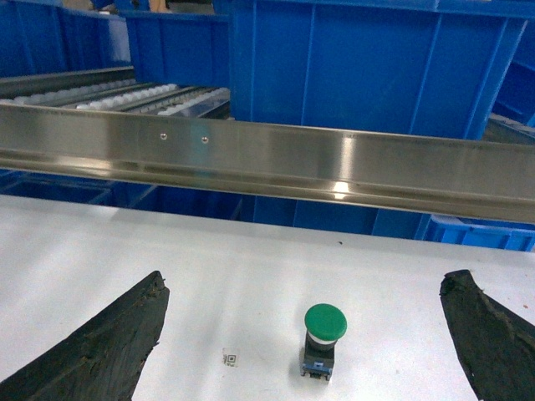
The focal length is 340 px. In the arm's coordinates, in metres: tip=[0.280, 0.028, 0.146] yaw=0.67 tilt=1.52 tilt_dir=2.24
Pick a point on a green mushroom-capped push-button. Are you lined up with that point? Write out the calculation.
Green mushroom-capped push-button: pixel (324, 322)
Where the gripper would land if lowered straight down: below the picture
Offset right in the picture ≈ 0.037 m
Offset up in the picture ≈ 0.120 m
Picture right, in the arm's axes = (cos(yaw), sin(yaw)) = (cos(0.67), sin(0.67)) = (0.784, 0.621)
Picture up, in the arm's axes = (-sin(yaw), cos(yaw)) = (-0.621, 0.784)
Move = offset right * picture right + offset up * picture up = 0.037 * (0.784, 0.621) + 0.120 * (-0.621, 0.784) = (-0.046, 0.117) m
Goal = tip + move = (0.280, 0.028) + (-0.046, 0.117) = (0.234, 0.145) m
Length of the move = sqrt((-0.046)^2 + 0.117^2) = 0.126 m
Lined up (within 0.02 m)? 0.126 >= 0.02, so no
